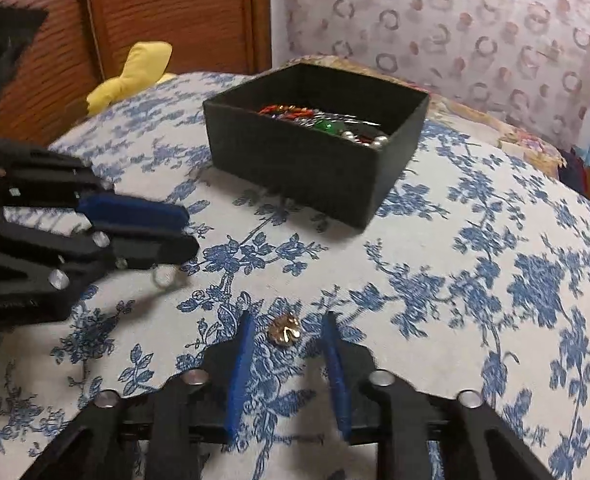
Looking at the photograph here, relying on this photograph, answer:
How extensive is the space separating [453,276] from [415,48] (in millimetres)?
1998

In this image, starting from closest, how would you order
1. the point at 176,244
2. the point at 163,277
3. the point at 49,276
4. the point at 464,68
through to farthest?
the point at 49,276 → the point at 176,244 → the point at 163,277 → the point at 464,68

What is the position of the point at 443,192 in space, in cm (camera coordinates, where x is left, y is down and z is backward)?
(-11.5, -3.7, -20.9)

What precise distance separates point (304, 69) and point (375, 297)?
0.221m

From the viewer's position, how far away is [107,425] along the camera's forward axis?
0.054 m

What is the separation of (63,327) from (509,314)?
0.850 ft

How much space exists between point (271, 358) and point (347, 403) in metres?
0.061

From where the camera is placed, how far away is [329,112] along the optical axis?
0.268m

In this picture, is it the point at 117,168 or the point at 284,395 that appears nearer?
the point at 284,395

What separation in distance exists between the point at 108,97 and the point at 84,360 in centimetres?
60.0

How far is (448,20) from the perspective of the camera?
50.56 inches

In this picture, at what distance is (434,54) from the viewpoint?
1.494 metres

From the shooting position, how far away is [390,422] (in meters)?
0.060

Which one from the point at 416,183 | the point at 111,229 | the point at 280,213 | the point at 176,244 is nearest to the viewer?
the point at 111,229

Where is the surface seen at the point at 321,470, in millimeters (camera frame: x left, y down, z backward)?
(-11, 91, -92)

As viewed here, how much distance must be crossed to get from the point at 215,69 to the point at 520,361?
1.284 meters

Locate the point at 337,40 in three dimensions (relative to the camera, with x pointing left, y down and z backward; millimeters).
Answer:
(-310, -1419, -1763)

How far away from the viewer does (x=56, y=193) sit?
11.5 cm

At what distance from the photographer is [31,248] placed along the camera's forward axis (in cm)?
7.6

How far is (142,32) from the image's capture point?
2.245ft

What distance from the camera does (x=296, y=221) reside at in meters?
0.185

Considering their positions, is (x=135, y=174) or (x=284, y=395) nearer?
(x=284, y=395)

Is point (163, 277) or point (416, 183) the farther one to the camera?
point (416, 183)
